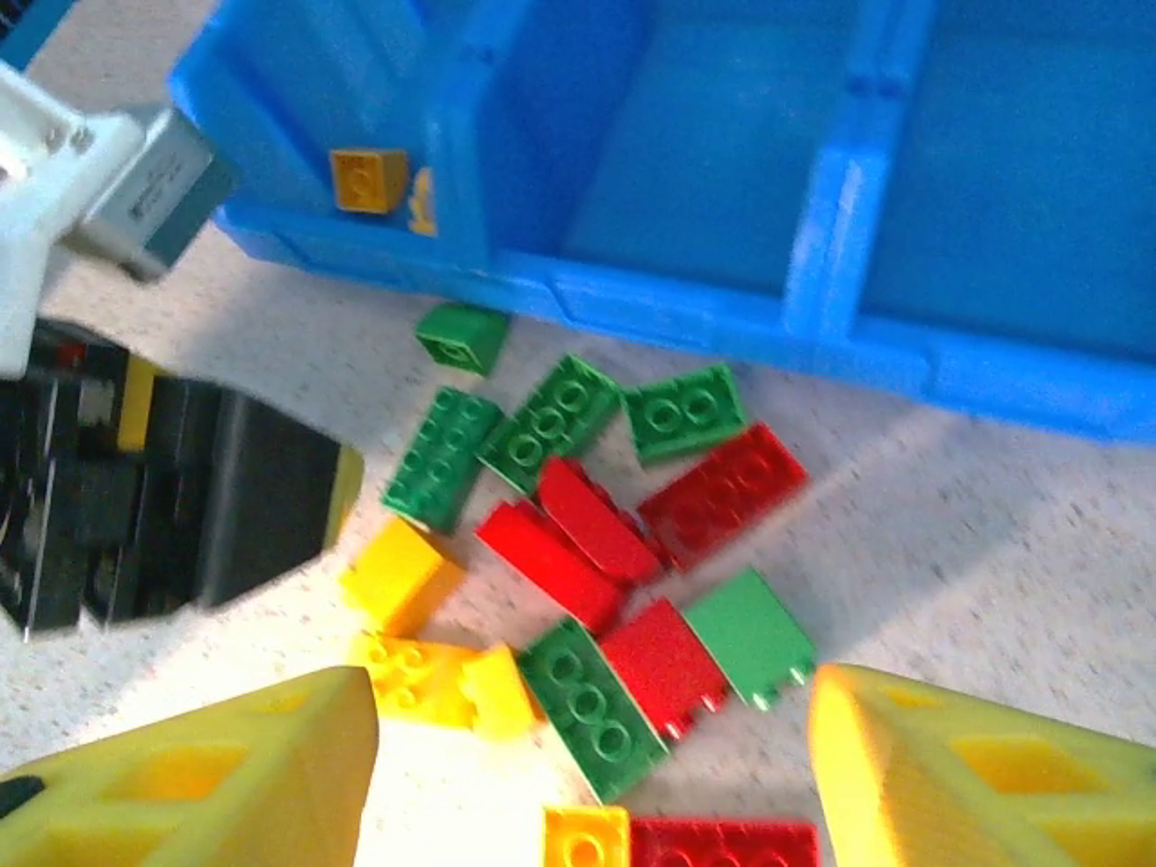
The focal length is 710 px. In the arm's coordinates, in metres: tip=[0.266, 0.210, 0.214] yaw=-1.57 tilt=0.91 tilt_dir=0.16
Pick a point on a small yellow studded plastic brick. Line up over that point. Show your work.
Small yellow studded plastic brick: at (400, 578)
Where the gripper would land: (700, 745)
Gap right in the picture ~ -0.115 m
Gap up in the picture ~ 0.064 m
Picture right, in the arm's axes = (cos(yaw), sin(yaw)) = (cos(-1.57), sin(-1.57)) = (0.001, -1.000)
Picture up, in the arm's axes = (-sin(yaw), cos(yaw)) = (1.000, 0.001)
Move = gap right * picture right + gap up * picture up = -0.115 * (0.001, -1.000) + 0.064 * (1.000, 0.001) = (0.064, 0.115) m
Target = tip + move = (0.266, 0.210) + (0.064, 0.115) = (0.330, 0.325) m
Length of the move = sqrt(0.064**2 + 0.115**2) = 0.132 m
Already lined up (within 0.02 m)? 0.132 >= 0.02, so no
